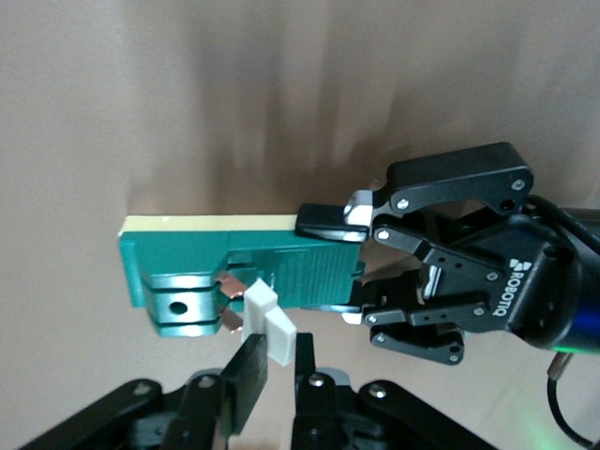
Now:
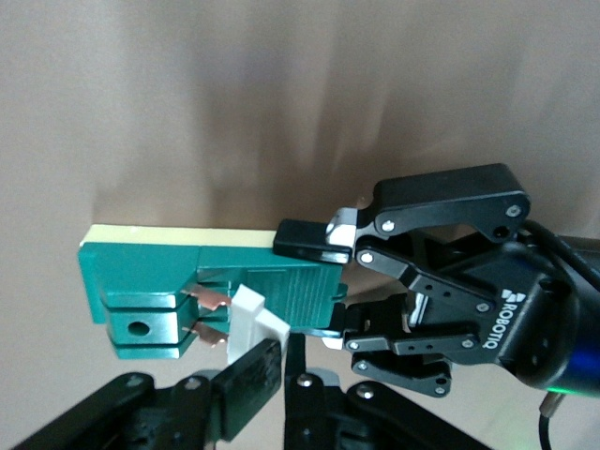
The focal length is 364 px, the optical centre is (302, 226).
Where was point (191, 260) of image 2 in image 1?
[222, 243]
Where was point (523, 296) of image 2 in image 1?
[529, 265]
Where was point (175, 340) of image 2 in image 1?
[211, 318]
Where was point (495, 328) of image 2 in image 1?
[504, 296]
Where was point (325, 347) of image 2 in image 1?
[345, 322]
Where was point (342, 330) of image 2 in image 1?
[361, 305]
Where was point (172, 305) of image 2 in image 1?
[208, 284]
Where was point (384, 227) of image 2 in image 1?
[399, 205]
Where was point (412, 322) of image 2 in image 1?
[426, 295]
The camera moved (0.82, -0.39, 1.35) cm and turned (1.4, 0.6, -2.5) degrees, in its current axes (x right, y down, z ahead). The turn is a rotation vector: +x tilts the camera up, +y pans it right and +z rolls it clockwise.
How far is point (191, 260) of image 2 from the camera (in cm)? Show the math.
Match in image 1: (222, 243)
Lens distortion: small
Without the rotation = (222, 243) rotated by (-1.4, -0.6, 2.5) degrees = (217, 248)
Shift in x = 217 - 191 = 26 px
Pixels from centre = 217 - 302 = -85 px
Depth = (focal length × move right - pixels from centre × move ahead) / shift = (364 × 0.82 - (-85) × 1.35) / 26 = (298.48 - (-114.75)) / 26 = 413.23 / 26 = 15.9 cm
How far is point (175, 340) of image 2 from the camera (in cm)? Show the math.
Match in image 1: (211, 318)
Lens distortion: small
Without the rotation = (211, 318) rotated by (-1.4, -0.6, 2.5) degrees = (202, 324)
Shift in x = 202 - 175 = 27 px
Pixels from centre = 202 - 302 = -100 px
Depth = (focal length × move right - pixels from centre × move ahead) / shift = (364 × 0.82 - (-100) × 1.35) / 27 = (298.48 - (-135)) / 27 = 433.48 / 27 = 16.1 cm
